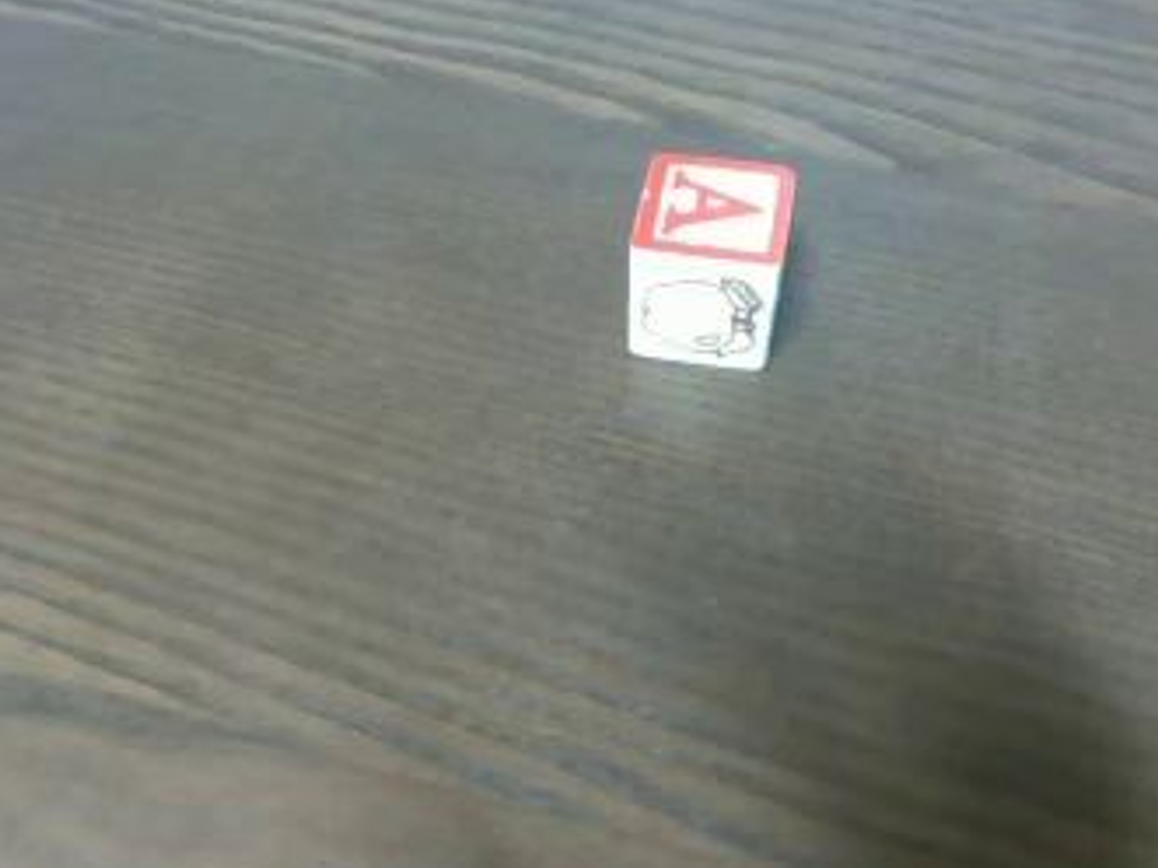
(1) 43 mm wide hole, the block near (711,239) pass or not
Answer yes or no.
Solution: Yes
